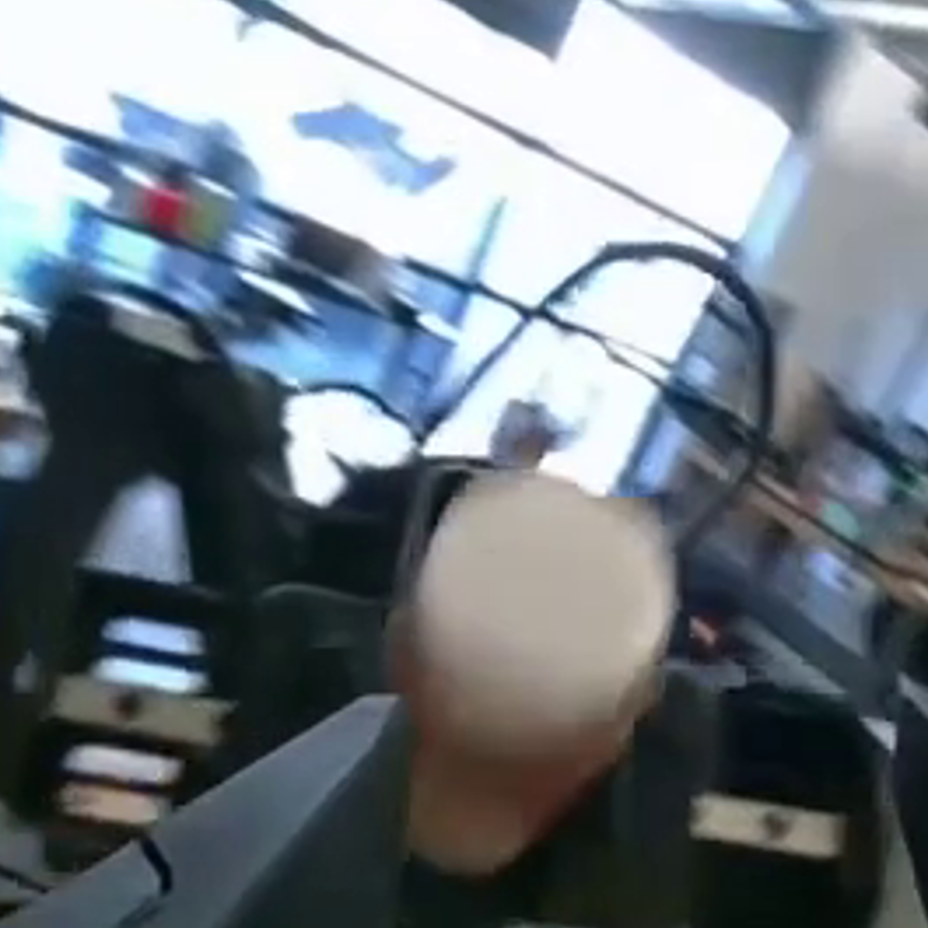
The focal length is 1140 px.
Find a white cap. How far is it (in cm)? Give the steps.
Pixel: (544, 600)
Endpoints: (416, 580), (660, 658)
Apparent span = sqrt((660 - 416)**2 + (658 - 580)**2) = 256 px
Actual span ~ 2.7 cm
Distance = focal length * actual span / apparent span = 1140 * 2.7 / 256 = 12.0 cm
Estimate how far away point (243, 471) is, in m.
0.424
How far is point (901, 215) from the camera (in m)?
4.851
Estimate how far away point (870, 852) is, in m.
0.248
